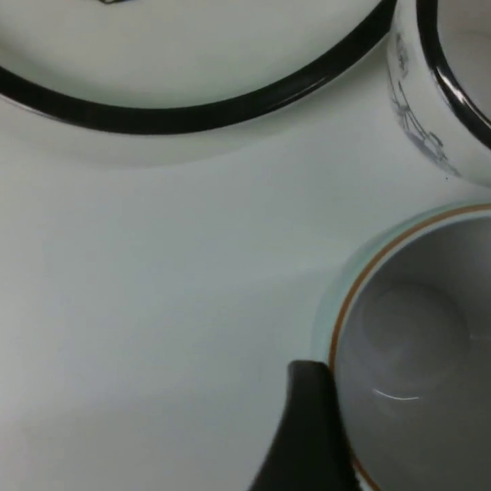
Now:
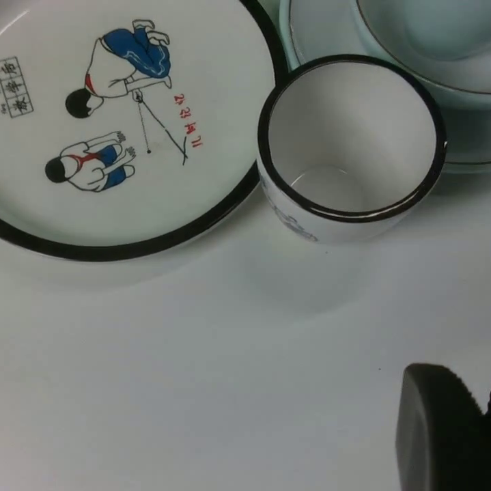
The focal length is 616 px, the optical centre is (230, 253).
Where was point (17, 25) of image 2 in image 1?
out of view
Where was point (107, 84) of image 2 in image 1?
out of view
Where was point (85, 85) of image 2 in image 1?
out of view
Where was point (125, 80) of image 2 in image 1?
out of view
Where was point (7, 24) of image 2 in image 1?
out of view
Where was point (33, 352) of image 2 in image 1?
out of view
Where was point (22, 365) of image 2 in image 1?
out of view
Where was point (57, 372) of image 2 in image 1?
[15, 282]
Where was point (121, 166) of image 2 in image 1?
out of view
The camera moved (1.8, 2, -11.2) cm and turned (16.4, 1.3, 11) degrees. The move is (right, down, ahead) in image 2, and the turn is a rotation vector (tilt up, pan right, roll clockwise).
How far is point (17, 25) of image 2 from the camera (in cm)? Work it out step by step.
In image 1: out of view, so can't triangulate
Depth ≈ 34.4 cm
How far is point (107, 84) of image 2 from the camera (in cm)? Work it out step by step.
In image 1: out of view, so can't triangulate
Depth ≈ 33.8 cm
